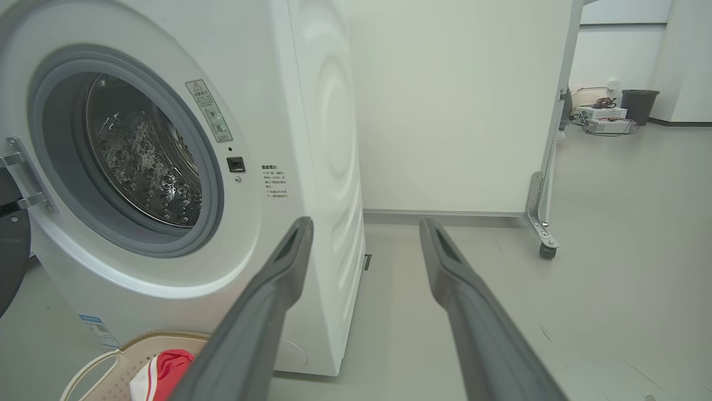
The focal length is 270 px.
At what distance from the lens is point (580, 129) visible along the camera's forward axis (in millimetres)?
2415

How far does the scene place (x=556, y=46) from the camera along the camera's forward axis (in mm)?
693

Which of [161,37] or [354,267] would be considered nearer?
[161,37]

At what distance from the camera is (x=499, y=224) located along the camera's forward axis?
99.6 cm

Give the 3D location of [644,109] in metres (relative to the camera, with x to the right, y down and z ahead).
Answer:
(2.806, -1.050, 2.451)

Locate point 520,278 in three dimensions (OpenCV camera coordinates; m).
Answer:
(0.466, 0.161, 0.743)

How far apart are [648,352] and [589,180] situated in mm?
1077

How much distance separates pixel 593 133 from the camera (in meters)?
2.291

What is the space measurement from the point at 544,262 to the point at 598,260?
0.152m

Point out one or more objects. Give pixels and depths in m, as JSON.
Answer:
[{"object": "dark bin", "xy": [639, 103], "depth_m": 2.451}]

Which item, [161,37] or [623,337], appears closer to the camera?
[161,37]

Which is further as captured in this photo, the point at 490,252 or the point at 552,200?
the point at 552,200

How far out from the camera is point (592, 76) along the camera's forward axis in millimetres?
2783

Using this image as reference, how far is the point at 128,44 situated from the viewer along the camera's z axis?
30.5 centimetres

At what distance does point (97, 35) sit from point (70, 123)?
192 mm

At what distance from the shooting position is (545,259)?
0.799 metres

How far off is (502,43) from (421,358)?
0.816 meters

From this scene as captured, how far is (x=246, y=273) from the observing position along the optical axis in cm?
41.1
